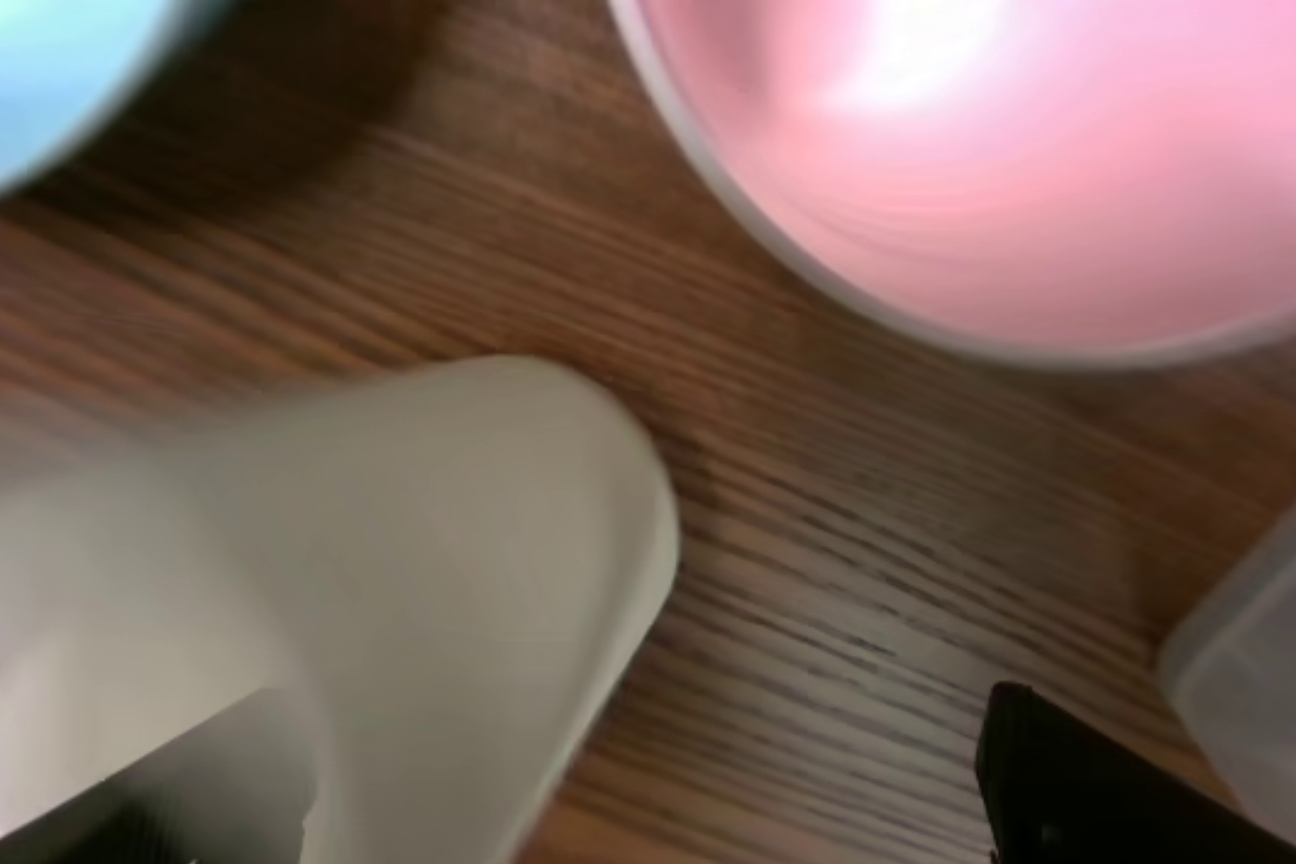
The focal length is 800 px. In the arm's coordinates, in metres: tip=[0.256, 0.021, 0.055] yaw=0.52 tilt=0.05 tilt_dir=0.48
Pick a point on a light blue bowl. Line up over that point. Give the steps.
Light blue bowl: at (3, 74)
Where the gripper would land: (633, 464)
Error right in the picture ≈ -0.088 m
Error up in the picture ≈ 0.069 m
Picture right, in the arm's axes = (cos(yaw), sin(yaw)) = (cos(0.52), sin(0.52)) = (0.868, 0.497)
Picture up, in the arm's axes = (-sin(yaw), cos(yaw)) = (-0.497, 0.868)
Move = error right · picture right + error up · picture up = -0.088 · (0.868, 0.497) + 0.069 · (-0.497, 0.868) = (-0.111, 0.016) m
New position = tip + move = (0.256, 0.021) + (-0.111, 0.016) = (0.145, 0.037) m
Length of the move = √((-0.111)² + 0.016²) = 0.112 m
Lined up already (within 0.02 m)? 0.112 ≥ 0.02, so no
